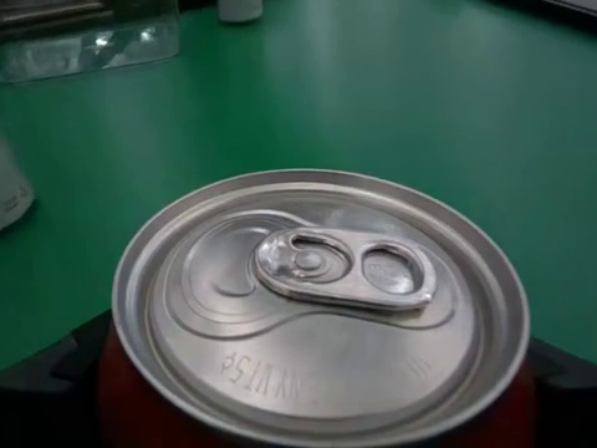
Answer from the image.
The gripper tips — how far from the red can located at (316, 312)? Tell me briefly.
The distance separating the red can located at (316, 312) from the fingertips is 0.046 meters.
